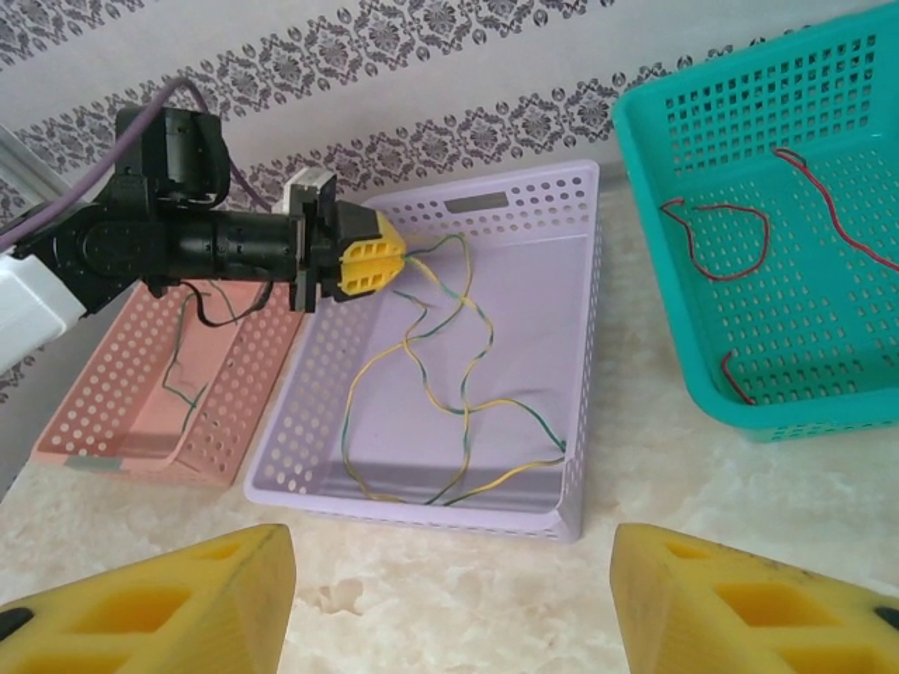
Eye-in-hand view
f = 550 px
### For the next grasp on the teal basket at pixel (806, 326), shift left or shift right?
Right

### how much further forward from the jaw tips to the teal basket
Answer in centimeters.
Approximately 31.2 cm

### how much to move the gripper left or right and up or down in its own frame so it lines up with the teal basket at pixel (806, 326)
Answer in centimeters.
Right 27.4 cm; down 9.8 cm

